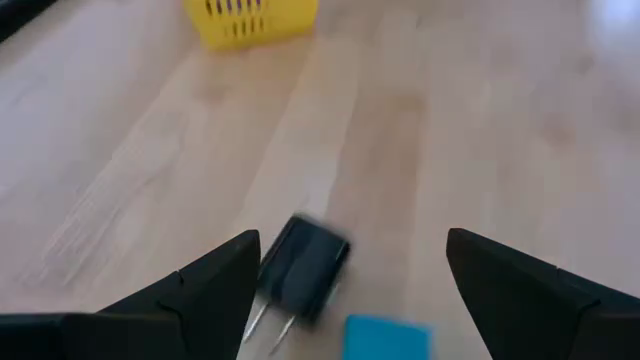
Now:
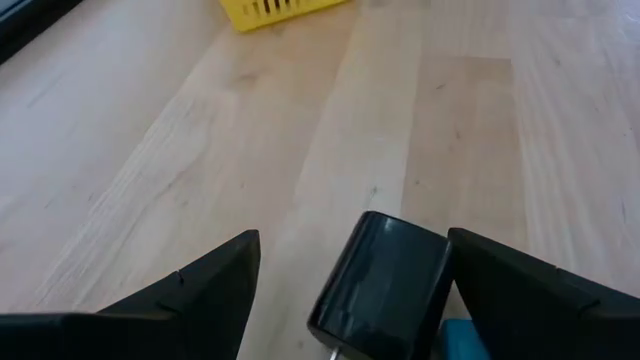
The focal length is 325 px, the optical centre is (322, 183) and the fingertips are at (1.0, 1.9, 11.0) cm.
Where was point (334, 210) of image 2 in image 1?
[274, 213]
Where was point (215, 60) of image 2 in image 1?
[189, 74]
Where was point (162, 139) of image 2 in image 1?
[141, 145]
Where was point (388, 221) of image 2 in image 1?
[306, 227]
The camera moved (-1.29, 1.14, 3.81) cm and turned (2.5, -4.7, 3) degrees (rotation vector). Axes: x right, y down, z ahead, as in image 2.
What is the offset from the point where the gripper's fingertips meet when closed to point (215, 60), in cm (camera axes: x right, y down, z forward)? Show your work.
In image 1: (189, 74)
Lens distortion: small
With the camera's turn undone = (189, 74) rotated by (-2.5, 4.7, -3) degrees = (216, 99)
Shift in y = 99 − 60 = 39 px
Pixels from centre = 99 − 183 = -84 px
Depth = (focal length × move down − pixels from centre × move ahead) / shift = (325 × 1.14 − (-84) × 3.81) / 39 = (370.5 − (-320.04)) / 39 = 690.54 / 39 = 17.7 cm
Right of the camera = (x − centre x) × depth / focal length = (215 − 322) × 17.7 / 325 = -5.8 cm
Down from the camera = (y − centre y) × depth / focal length = (60 − 183) × 17.7 / 325 = -6.7 cm
Offset = (right, down, depth) − fingertips = (-5.8, -6.7, 17.7) − (1.0, 1.9, 11.0) = (-6.8, -8.6, 6.7) cm
Between the fingers? no
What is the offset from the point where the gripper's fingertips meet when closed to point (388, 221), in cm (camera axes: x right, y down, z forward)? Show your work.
In image 1: (306, 227)
Lens distortion: small
With the camera's turn undone = (306, 227) rotated by (-2.5, 4.7, -3) degrees = (335, 242)
Shift in x = 335 − 388 = -53 px
Pixels from centre = 335 − 322 = 13 px
Depth = (focal length × move right − pixels from centre × move ahead) / shift = (325 × (-1.29) − 13 × 3.81) / (-53) = (-419.25 − 49.53) / (-53) = -468.78 / (-53) = 8.8 cm
Right of the camera = (x − centre x) × depth / focal length = (388 − 322) × 8.8 / 325 = 1.8 cm
Down from the camera = (y − centre y) × depth / focal length = (221 − 183) × 8.8 / 325 = 1.0 cm
Offset = (right, down, depth) − fingertips = (1.8, 1.0, 8.8) − (1.0, 1.9, 11.0) = (0.8, -0.9, -2.2) cm
Between the fingers? maybe
